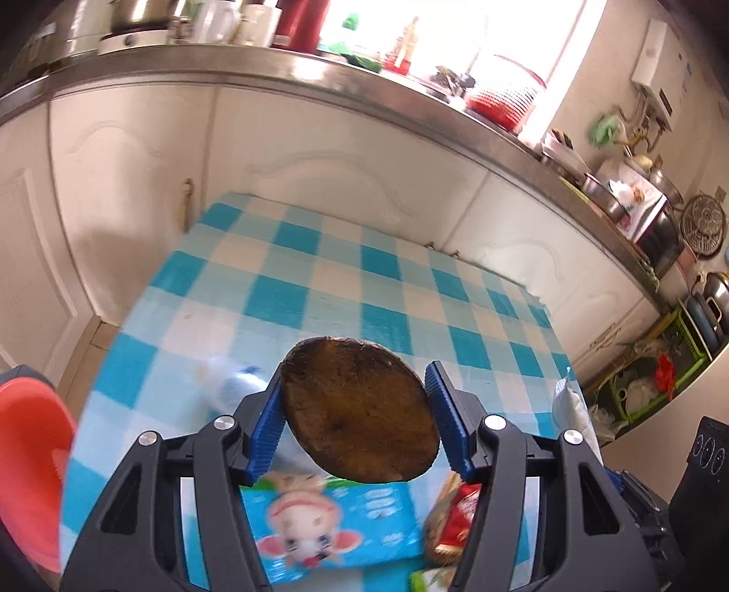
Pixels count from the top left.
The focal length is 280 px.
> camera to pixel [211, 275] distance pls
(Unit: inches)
10 in
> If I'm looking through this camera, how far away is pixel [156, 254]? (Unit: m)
0.43 m
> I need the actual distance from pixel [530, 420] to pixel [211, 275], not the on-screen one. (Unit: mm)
380 mm
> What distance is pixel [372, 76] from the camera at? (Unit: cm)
25 cm
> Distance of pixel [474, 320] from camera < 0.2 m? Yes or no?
no
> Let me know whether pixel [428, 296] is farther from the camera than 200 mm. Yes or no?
yes
